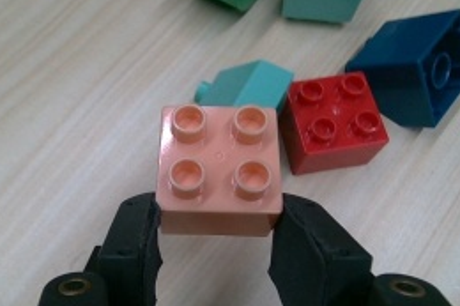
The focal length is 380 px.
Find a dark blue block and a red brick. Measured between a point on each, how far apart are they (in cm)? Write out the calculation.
Dark blue block: at (420, 66), depth ≈ 13.6 cm
Red brick: at (333, 122), depth ≈ 13.7 cm
Difference in the image plane ≈ 3.7 cm
Depth difference = 13.7 − 13.6 = 0.1 cm
Straight-line distance = √(difference in the image plane² + depth difference²) = √(3.7² + 0.1²) = 3.7 cm
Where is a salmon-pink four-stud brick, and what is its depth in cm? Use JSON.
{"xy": [216, 168], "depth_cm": 9.9}
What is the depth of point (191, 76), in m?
0.173
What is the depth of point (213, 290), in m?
0.142
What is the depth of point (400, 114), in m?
0.157
